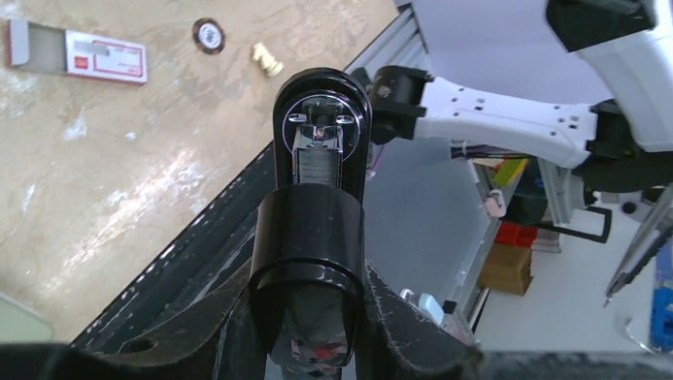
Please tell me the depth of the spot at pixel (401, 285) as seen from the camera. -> ~743 millimeters
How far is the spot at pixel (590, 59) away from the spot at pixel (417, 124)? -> ~205 millimeters
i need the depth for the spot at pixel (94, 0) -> ~379 millimeters
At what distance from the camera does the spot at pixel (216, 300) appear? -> ~96 millimeters
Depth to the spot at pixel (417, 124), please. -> ~507 millimeters
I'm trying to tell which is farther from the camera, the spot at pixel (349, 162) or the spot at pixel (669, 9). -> The spot at pixel (669, 9)
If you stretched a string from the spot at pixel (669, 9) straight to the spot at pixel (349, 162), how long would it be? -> ~312 millimeters
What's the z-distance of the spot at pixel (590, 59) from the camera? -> ~336 millimeters
